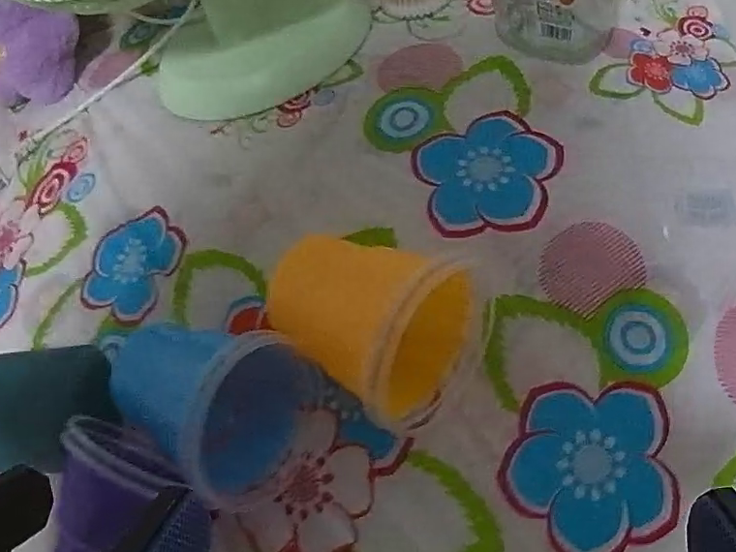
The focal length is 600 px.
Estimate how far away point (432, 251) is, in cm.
31.1
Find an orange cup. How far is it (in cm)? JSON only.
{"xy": [376, 322], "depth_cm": 21.7}
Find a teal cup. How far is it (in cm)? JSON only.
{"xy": [22, 405], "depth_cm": 24.0}
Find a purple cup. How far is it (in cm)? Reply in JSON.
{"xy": [95, 502], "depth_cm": 19.9}
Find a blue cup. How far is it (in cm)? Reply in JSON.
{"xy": [216, 405], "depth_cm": 22.6}
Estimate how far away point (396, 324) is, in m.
0.219
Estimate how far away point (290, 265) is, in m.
0.254
